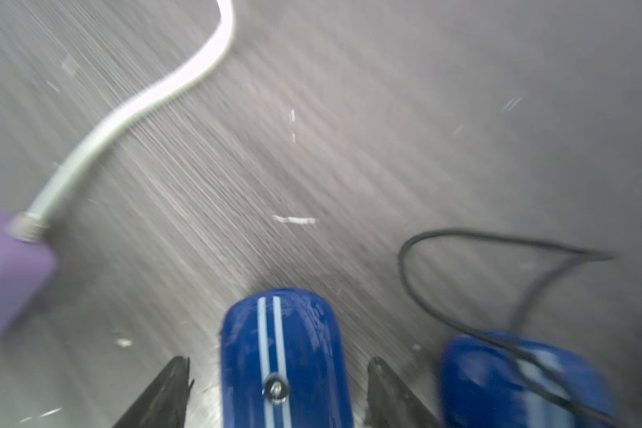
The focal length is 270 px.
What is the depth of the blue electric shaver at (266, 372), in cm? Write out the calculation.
Physical size ≈ 5.3 cm
Opposite edges: (220, 374), (346, 370)
Apparent size = √((346 − 220)² + (374 − 370)²) = 126 px
Distance = focal length × physical size ÷ apparent size = 270 × 5.3 ÷ 126 = 11.4 cm
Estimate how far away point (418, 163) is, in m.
0.145
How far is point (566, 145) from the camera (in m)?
0.135
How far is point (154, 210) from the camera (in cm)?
16.5
